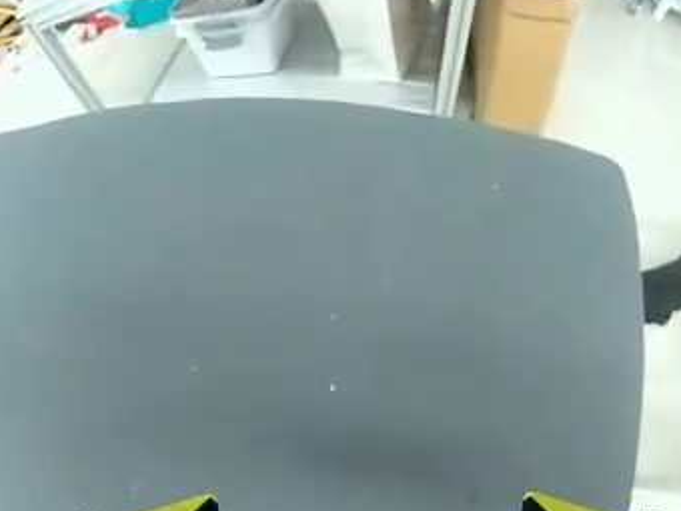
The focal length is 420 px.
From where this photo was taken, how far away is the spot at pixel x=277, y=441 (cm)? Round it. 24 cm.
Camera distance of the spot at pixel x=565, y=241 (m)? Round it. 0.28 m.
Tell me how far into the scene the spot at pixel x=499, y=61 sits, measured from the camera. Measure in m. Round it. 0.72 m.
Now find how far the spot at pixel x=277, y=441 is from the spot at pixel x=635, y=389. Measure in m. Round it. 0.25 m.
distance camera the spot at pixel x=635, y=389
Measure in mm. 231 mm.
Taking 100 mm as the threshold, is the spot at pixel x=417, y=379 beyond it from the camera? Yes.
